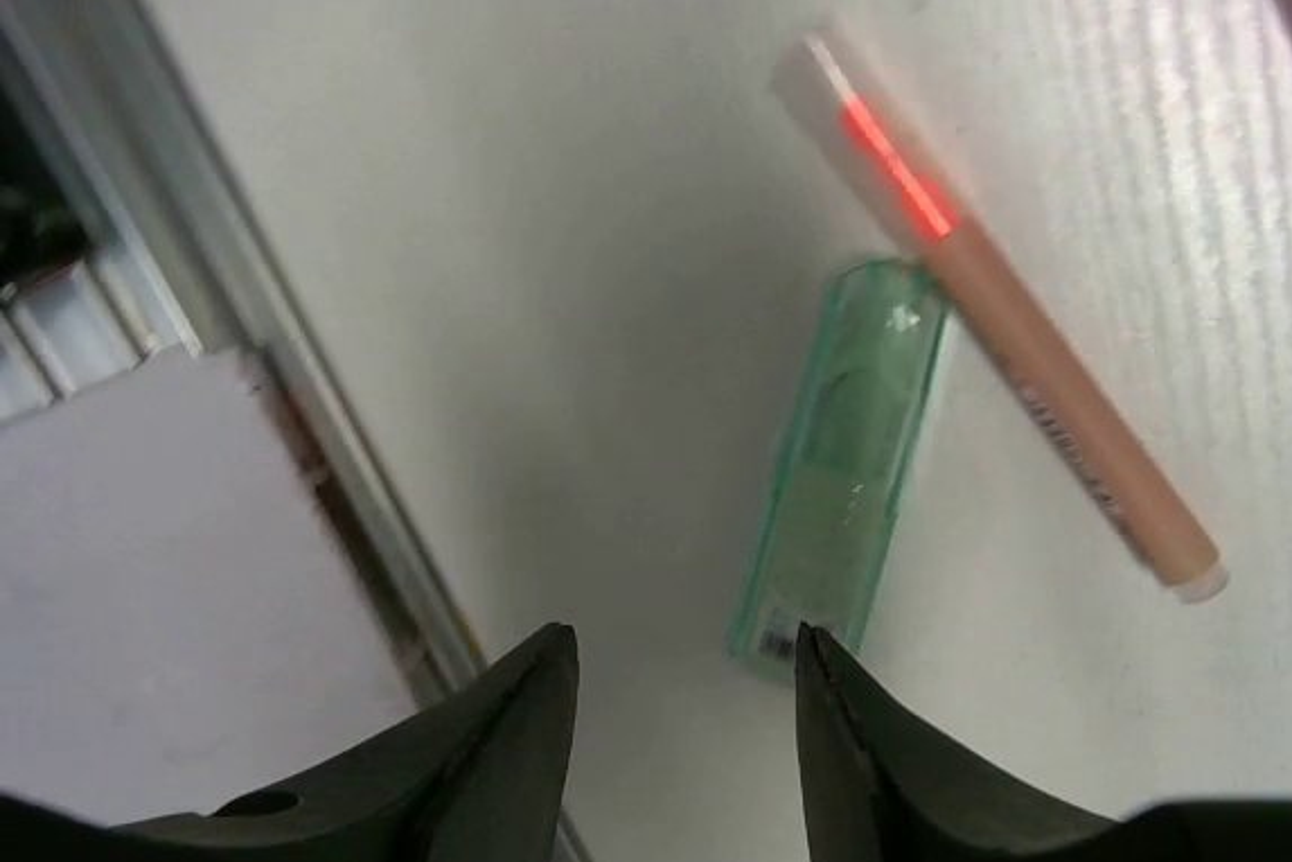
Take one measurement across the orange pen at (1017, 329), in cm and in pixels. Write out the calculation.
True size ≈ 12.4 cm
Opposite edges: (796, 47), (1221, 589)
Size in pixels = √((1221 − 796)² + (589 − 47)²) = 689 px
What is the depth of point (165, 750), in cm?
25.3
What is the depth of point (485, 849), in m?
0.09
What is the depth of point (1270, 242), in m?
0.14
